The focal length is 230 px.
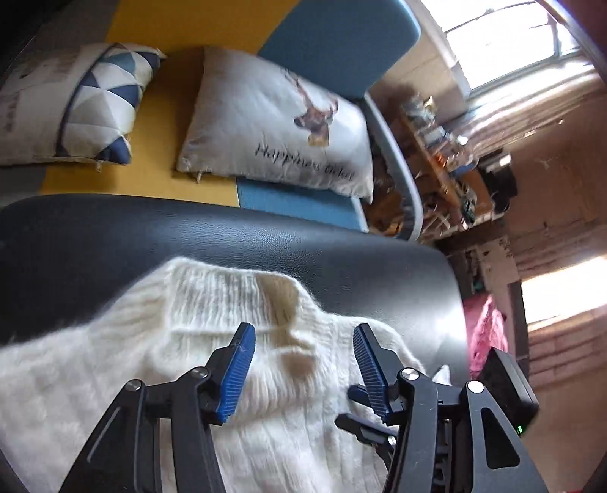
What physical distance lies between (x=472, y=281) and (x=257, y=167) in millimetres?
2611

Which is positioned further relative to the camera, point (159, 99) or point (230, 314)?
point (159, 99)

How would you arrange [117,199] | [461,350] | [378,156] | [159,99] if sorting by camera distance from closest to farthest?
[117,199] < [159,99] < [461,350] < [378,156]

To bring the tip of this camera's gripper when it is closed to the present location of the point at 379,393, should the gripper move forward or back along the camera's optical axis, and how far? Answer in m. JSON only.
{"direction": "back", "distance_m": 0.054}

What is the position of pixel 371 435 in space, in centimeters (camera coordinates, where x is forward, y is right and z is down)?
(14.1, 5.4, 13.5)

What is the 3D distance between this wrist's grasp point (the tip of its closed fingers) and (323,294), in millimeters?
98

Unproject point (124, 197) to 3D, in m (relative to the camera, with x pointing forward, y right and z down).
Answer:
(0.128, -0.131, -0.049)

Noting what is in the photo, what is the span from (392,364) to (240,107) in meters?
0.447

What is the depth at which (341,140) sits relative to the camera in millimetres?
503

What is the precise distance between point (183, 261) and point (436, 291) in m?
0.489

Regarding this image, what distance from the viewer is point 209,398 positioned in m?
0.066

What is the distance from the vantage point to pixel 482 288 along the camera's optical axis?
2037mm

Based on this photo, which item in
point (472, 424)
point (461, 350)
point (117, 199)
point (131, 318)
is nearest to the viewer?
point (472, 424)

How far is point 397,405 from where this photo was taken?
0.068 m

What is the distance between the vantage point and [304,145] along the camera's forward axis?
17.62 inches

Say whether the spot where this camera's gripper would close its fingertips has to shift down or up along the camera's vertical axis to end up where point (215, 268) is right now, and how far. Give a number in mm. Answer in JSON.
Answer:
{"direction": "up", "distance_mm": 32}

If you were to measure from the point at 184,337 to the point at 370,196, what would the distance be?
2.160 ft

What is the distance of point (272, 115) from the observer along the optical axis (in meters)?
0.382

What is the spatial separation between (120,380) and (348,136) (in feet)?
2.023

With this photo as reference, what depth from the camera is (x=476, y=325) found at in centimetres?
111.2

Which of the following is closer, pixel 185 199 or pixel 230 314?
pixel 230 314

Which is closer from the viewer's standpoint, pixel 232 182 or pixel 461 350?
pixel 232 182

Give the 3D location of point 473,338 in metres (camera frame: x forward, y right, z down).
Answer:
(0.957, 0.915, 0.395)

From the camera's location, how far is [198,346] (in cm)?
12.0

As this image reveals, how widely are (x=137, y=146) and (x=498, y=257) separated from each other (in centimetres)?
304.0

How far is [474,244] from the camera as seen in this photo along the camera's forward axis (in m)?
2.133

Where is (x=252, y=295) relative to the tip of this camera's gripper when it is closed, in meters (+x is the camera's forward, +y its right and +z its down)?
(0.030, -0.036, -0.013)
